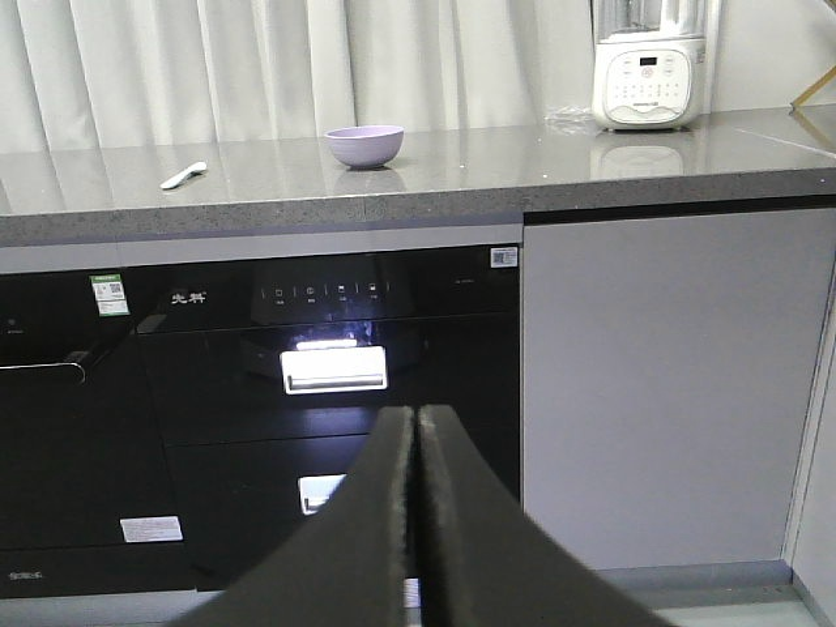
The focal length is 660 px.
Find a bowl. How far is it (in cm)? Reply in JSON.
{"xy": [361, 146], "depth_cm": 104.4}
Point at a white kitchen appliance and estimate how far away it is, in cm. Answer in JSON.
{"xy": [648, 39], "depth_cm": 120.8}
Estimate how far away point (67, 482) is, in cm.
110.7
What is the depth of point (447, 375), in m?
1.04
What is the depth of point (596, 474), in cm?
111.6
